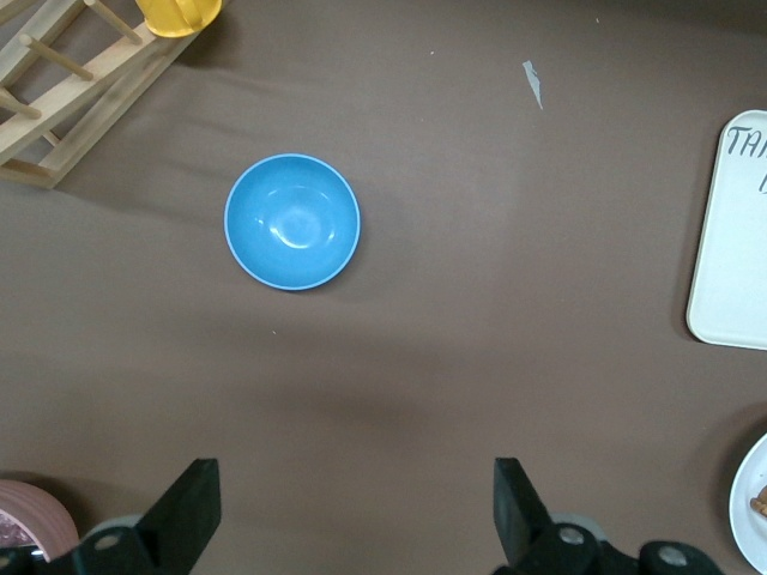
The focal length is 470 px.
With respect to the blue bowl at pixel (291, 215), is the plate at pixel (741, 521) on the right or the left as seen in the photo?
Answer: Right.
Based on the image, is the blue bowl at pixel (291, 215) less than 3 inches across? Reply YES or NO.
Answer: NO.
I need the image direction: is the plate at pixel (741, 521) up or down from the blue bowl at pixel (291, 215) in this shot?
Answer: Down.
